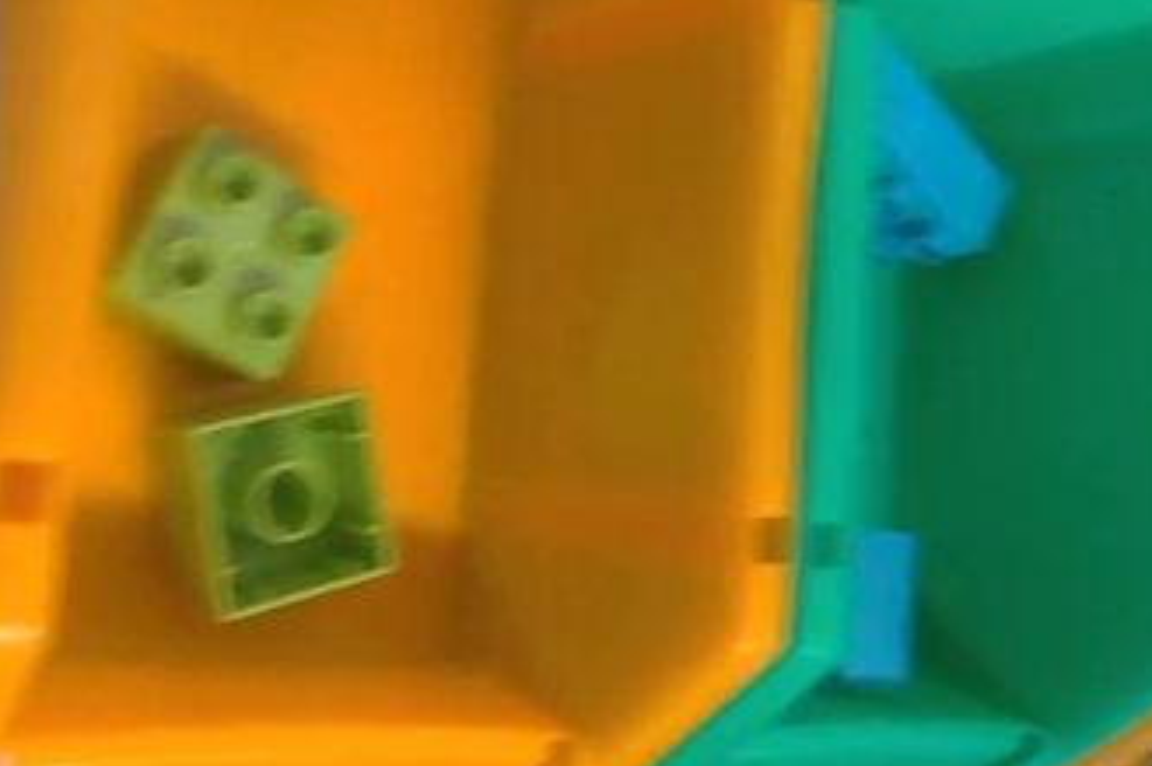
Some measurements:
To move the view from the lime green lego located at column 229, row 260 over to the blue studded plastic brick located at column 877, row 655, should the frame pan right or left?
Right.
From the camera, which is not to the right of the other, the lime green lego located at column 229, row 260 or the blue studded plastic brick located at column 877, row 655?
The lime green lego.
